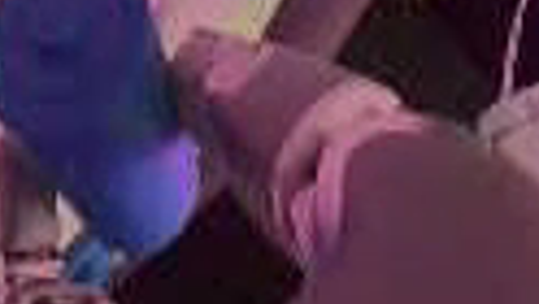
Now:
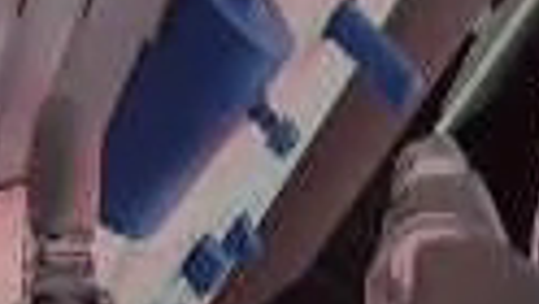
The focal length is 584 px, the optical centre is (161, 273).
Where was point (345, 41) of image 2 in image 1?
out of view
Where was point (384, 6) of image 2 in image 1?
out of view
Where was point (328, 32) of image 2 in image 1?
out of view
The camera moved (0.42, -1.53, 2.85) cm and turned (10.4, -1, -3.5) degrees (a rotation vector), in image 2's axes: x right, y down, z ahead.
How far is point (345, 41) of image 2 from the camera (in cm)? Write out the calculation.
Match in image 1: out of view, so can't triangulate
Estimated depth ≈ 21.8 cm
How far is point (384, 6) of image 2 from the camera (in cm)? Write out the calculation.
Match in image 1: out of view, so can't triangulate
Estimated depth ≈ 27.6 cm
